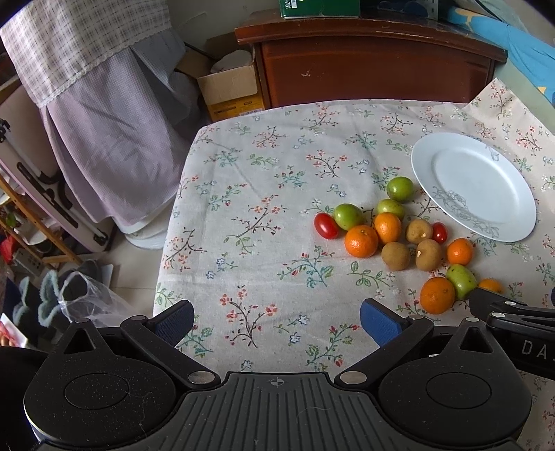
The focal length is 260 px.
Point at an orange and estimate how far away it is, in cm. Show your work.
Location: (361, 240)
Edges: (344, 241), (378, 241)
Span in pixels = 378 - 344 = 34 px
Physical span ≈ 3.2 cm
Distance = focal length * physical span / span in pixels = 260 * 3.2 / 34 = 24.5 cm
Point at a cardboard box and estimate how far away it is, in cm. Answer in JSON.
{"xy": [232, 93], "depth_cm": 49.1}
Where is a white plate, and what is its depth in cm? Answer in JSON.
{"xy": [465, 176], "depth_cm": 28.1}
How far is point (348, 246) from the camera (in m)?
0.235
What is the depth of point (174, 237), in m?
0.286
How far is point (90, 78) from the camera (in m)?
0.320
